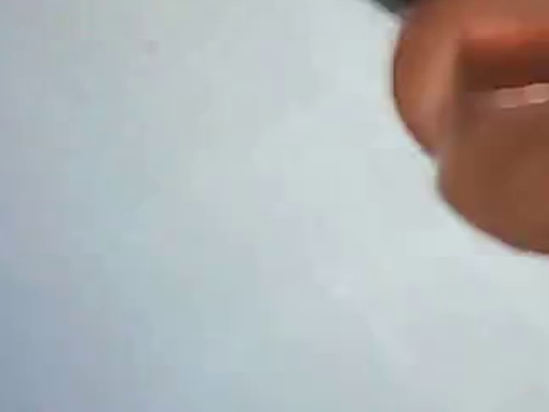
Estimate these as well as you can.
depth reading for point [5, 36] (cm) = 18.7
spatial distance point [34, 16] to point [65, 397] (cm) = 11.1
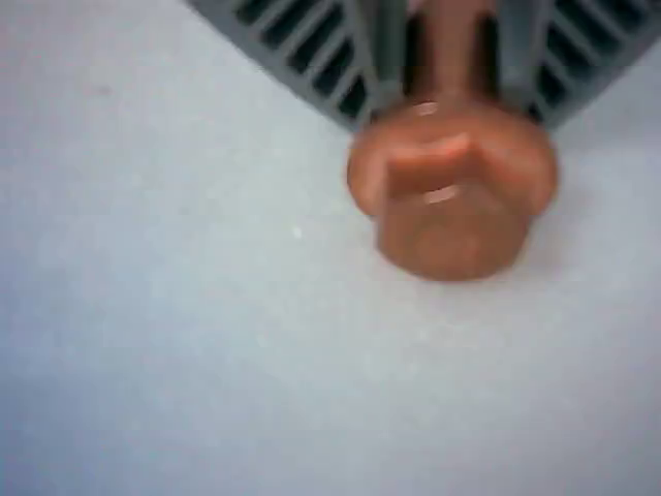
depth reading for point [226, 53] (cm) = 9.5
spatial distance point [244, 208] to the copper bolt located at [449, 190] (cm) = 5.3
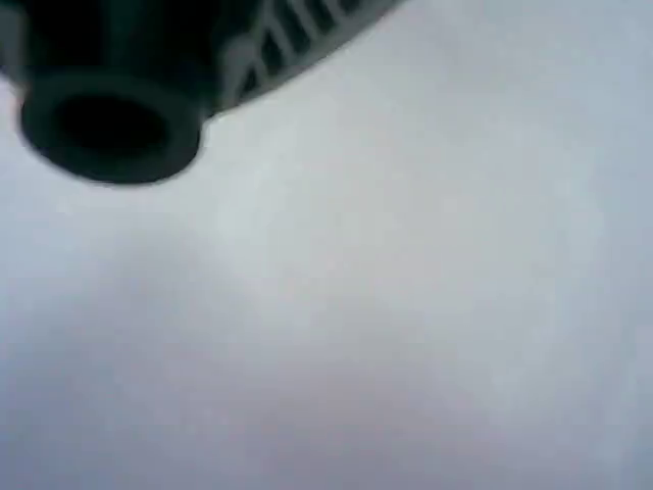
depth reading for point [498, 102] (cm) = 15.7
spatial distance point [505, 62] to point [541, 55] (cm) = 1.1
